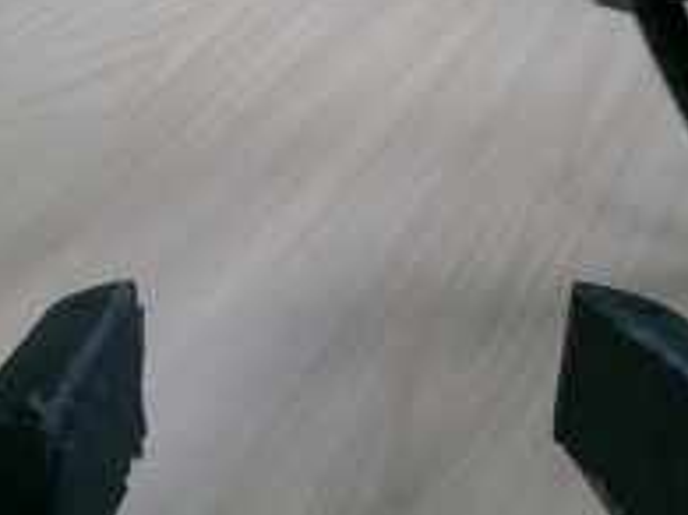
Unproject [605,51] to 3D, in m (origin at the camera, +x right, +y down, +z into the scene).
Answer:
(0.121, -0.096, 0.370)

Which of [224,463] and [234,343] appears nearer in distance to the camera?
[224,463]

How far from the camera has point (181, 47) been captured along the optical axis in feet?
1.064

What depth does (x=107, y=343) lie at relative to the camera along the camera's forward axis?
83 mm

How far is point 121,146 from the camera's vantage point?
0.270 m

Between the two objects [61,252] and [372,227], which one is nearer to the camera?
[61,252]

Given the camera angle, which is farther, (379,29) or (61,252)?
(379,29)

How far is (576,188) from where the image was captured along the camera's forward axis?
0.287 metres

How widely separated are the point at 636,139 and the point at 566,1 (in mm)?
119

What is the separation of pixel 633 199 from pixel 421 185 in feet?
0.256

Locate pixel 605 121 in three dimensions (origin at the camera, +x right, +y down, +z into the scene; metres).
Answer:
(0.106, -0.055, 0.324)

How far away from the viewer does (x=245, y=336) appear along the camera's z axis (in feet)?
0.705

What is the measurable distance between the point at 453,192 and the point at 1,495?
225 millimetres

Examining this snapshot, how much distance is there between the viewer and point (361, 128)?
29.7 cm

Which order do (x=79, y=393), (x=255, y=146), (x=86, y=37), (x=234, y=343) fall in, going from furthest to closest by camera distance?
(x=86, y=37)
(x=255, y=146)
(x=234, y=343)
(x=79, y=393)

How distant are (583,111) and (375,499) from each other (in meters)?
0.207

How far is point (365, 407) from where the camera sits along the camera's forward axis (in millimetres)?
203

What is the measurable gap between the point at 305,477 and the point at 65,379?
4.75 inches

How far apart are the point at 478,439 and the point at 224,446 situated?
66mm

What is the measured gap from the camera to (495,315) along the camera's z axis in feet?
0.770

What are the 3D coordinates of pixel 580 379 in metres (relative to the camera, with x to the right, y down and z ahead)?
(0.031, 0.016, 0.102)

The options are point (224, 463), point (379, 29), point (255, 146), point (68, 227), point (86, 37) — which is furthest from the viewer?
point (379, 29)

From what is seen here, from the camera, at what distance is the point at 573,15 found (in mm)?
393
